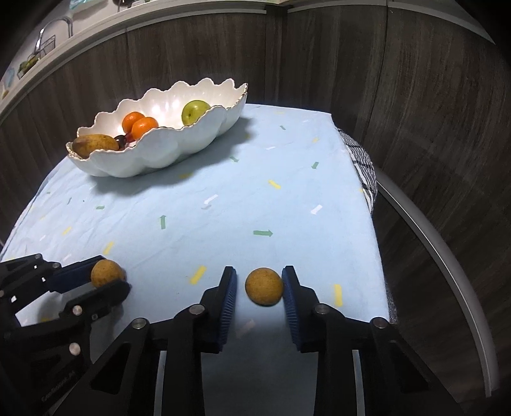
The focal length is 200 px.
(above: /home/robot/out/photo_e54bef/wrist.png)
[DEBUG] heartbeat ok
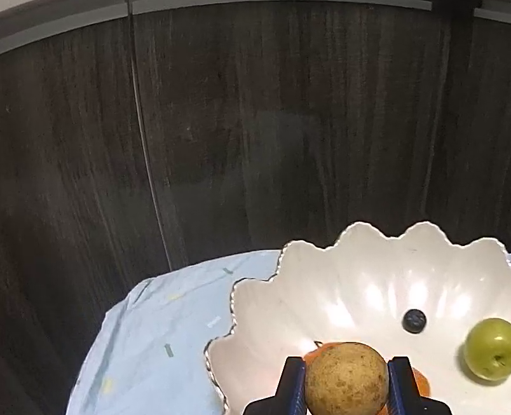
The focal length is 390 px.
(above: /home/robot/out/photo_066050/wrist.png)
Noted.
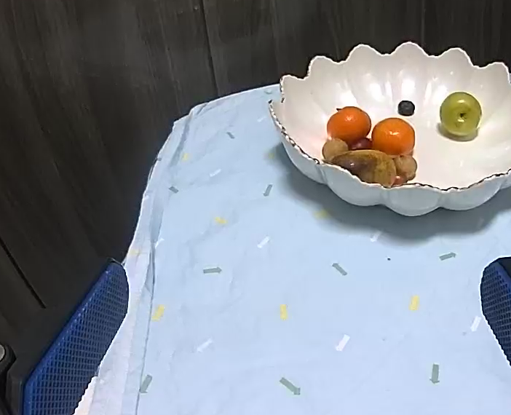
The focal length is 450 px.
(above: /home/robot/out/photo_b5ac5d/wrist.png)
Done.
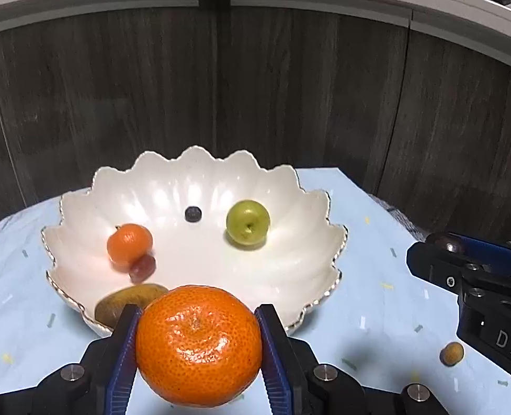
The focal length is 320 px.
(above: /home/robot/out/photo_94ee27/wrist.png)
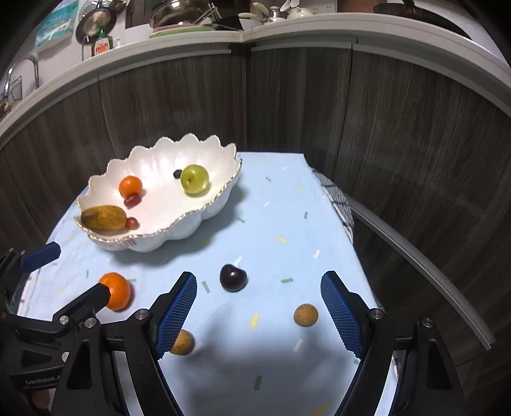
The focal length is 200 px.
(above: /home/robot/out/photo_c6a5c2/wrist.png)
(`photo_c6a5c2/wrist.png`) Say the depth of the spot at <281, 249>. 0.242 m
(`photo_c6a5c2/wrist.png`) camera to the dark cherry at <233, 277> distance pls 0.192 m
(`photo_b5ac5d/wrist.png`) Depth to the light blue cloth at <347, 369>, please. 0.283 m
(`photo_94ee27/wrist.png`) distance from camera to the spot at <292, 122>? 0.592 m
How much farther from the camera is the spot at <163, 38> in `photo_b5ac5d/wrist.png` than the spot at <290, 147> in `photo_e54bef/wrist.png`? 0.331 m
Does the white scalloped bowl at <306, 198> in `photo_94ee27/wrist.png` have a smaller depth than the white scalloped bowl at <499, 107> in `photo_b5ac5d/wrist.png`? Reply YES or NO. YES
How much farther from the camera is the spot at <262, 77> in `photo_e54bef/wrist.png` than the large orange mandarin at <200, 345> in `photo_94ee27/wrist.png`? 0.412 m
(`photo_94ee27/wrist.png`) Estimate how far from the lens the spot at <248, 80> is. 0.610 m
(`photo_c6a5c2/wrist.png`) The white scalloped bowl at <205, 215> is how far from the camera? 0.231 m
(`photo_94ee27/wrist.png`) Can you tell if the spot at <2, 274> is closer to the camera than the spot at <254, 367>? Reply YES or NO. NO
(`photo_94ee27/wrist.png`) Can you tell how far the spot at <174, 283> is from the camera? 0.299 m
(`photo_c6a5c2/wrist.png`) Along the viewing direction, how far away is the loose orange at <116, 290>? 0.165 m
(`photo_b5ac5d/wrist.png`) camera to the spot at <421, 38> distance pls 0.792 m
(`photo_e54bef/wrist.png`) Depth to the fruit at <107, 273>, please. 0.107 m
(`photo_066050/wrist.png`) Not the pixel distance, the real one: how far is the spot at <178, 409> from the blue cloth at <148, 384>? 0.035 m
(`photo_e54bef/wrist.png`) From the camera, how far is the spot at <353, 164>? 0.205 m
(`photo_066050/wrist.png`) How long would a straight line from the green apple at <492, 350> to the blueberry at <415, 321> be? 0.077 m
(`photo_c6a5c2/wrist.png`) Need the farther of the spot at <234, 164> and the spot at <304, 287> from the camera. The spot at <234, 164>
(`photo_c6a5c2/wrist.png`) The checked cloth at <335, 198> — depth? 0.322 m
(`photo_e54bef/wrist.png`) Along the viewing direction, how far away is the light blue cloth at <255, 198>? 0.177 m
